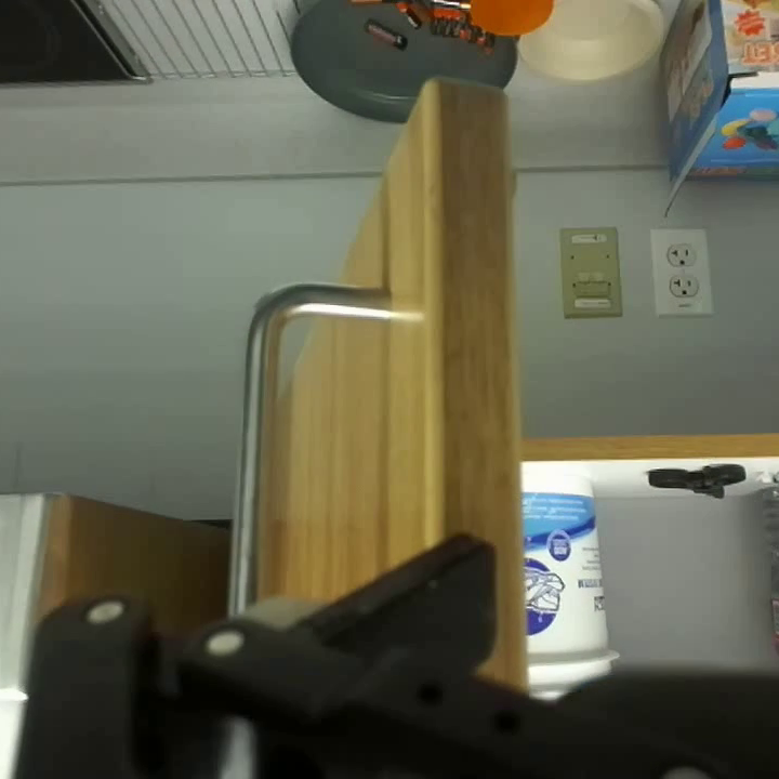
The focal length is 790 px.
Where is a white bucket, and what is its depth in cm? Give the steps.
Position in the image: (566, 618)
Opposite edges: (550, 467), (569, 655)
Span in the image = √((569 − 550)² + (655 − 467)²) = 189 px
Physical span ≈ 14.5 cm
Distance = focal length × physical span ÷ span in the image = 790 × 14.5 ÷ 189 = 60.6 cm
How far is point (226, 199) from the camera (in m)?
1.03
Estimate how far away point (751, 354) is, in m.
0.95
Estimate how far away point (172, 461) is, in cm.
94.9
